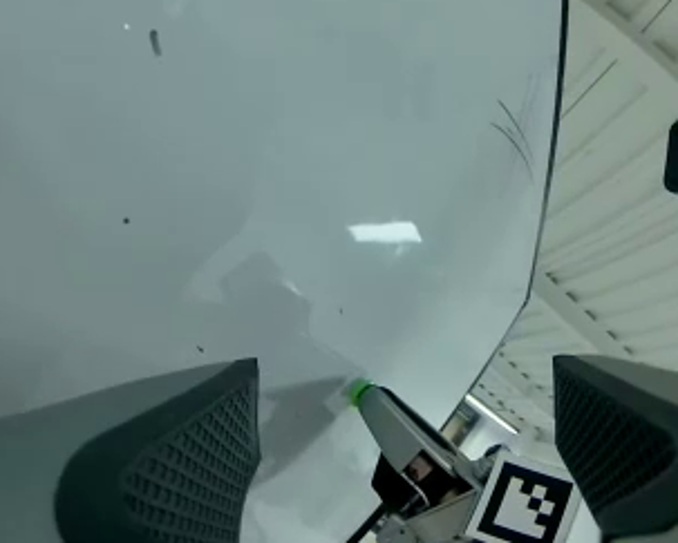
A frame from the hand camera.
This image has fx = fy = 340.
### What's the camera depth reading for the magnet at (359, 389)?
33.4 cm

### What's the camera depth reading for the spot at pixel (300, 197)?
18.1 cm

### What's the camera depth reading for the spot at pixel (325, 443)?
33.9 cm

